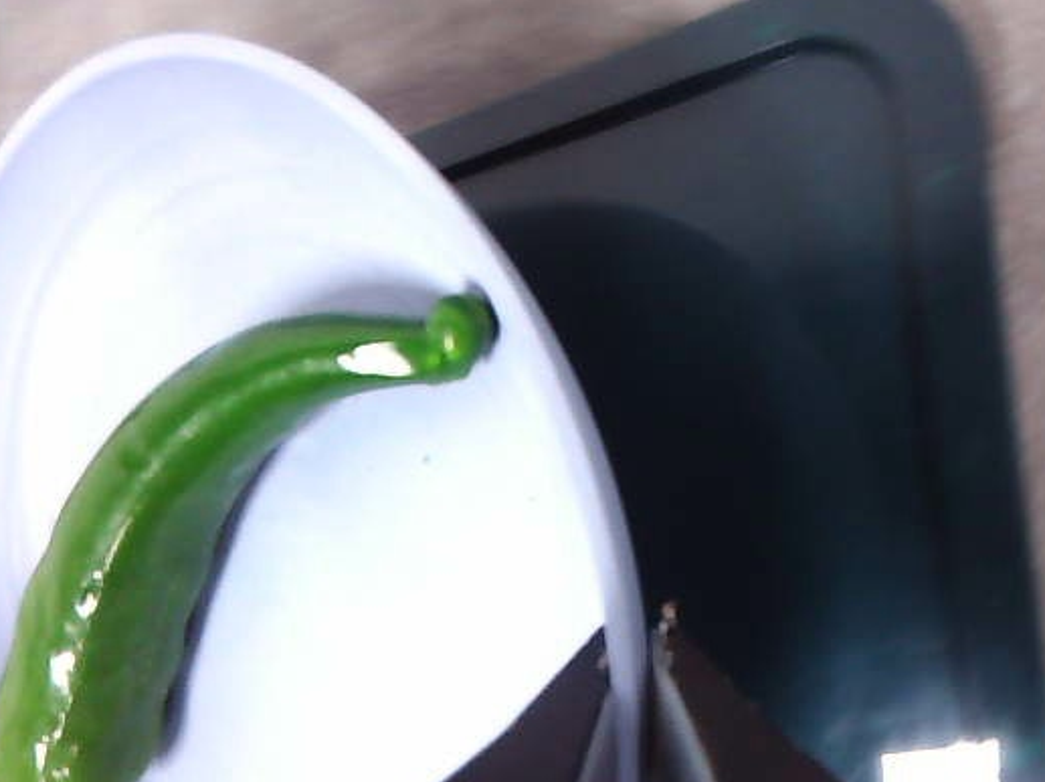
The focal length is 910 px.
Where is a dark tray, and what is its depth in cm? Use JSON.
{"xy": [738, 213], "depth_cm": 16.3}
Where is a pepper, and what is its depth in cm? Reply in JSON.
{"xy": [124, 568], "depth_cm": 16.6}
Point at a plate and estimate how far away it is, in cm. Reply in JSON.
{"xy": [191, 192], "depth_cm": 16.7}
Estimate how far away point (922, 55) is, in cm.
14.4
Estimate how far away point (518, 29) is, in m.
0.188
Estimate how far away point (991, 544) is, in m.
0.142
